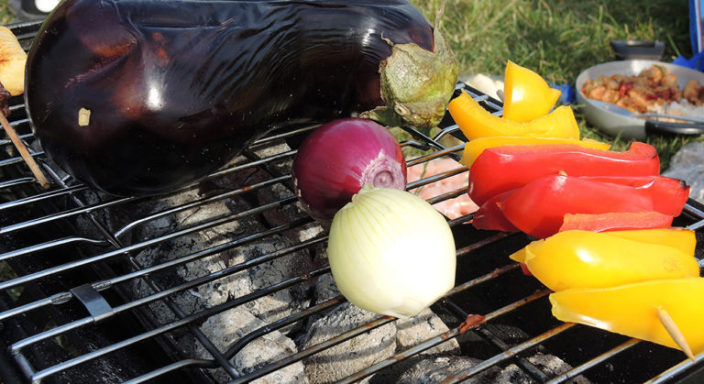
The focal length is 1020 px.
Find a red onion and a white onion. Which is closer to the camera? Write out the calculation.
Red onion: pixel (346, 165), depth: about 50.8 cm
White onion: pixel (391, 252), depth: about 44.9 cm
Compare the depths: 44.9 < 50.8
Closer: white onion
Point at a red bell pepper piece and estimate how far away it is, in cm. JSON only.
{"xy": [554, 162], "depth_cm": 52.7}
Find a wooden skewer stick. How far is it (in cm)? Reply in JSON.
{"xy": [675, 333], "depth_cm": 44.5}
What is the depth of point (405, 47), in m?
0.579
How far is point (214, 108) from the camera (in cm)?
51.8
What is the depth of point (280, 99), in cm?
56.2
